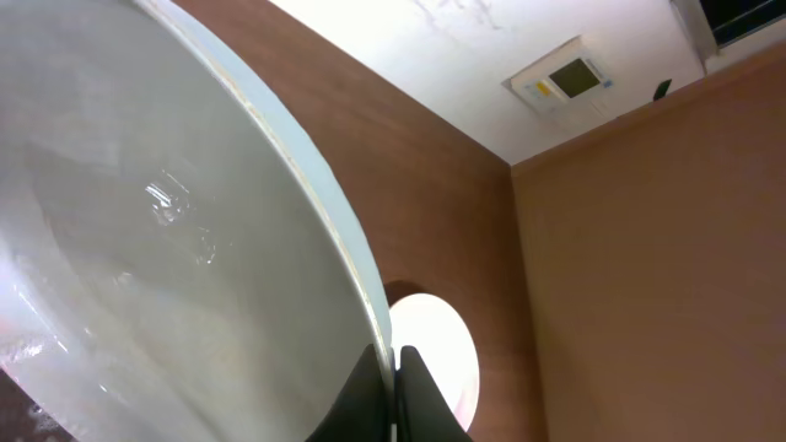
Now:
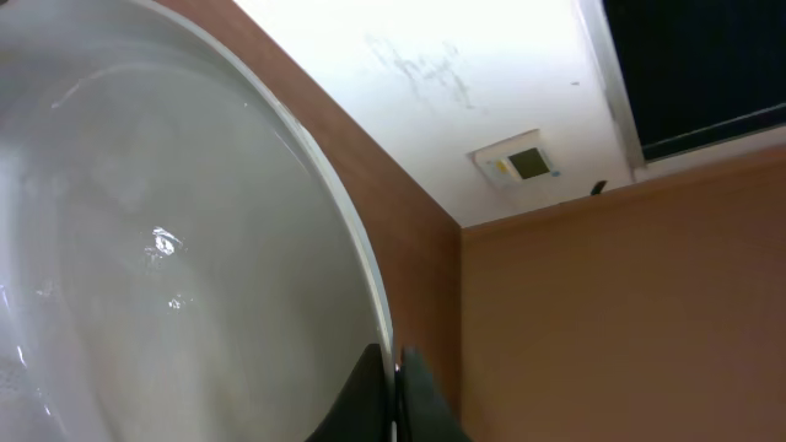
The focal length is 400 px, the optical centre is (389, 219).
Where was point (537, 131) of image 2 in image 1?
[578, 39]
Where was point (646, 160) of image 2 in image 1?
[719, 44]
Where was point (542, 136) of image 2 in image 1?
[585, 43]
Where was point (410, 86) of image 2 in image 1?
[426, 19]
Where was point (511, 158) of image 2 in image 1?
[553, 77]
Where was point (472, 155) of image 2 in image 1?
[507, 82]
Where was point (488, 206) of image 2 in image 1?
[535, 137]
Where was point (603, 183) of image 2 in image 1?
[667, 83]
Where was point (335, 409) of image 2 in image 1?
on the gripper
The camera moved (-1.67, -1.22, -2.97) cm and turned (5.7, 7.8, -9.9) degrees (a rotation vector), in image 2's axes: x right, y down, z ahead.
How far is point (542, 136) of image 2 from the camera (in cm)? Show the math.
Same point in image 1: (585, 43)
Lens distortion: small
With the camera's turn undone = (585, 43) rotated by (-5.7, -7.8, 9.9) degrees = (538, 125)
Shift in y = 125 - 136 = -11 px
Pixels from centre = 125 - 219 = -94 px
Depth = (focal length × move down - pixels from centre × move ahead) / shift = (400 × (-1.22) - (-94) × (-2.97)) / (-11) = (-488 - 279.18) / (-11) = -767.18 / (-11) = 69.7 cm
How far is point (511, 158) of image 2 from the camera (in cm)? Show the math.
Same point in image 1: (553, 77)
Lens distortion: small
With the camera's turn undone = (553, 77) rotated by (-5.7, -7.8, 9.9) degrees = (506, 149)
Shift in y = 149 - 158 = -9 px, too small to triangulate
Estimated depth ≈ 73.4 cm
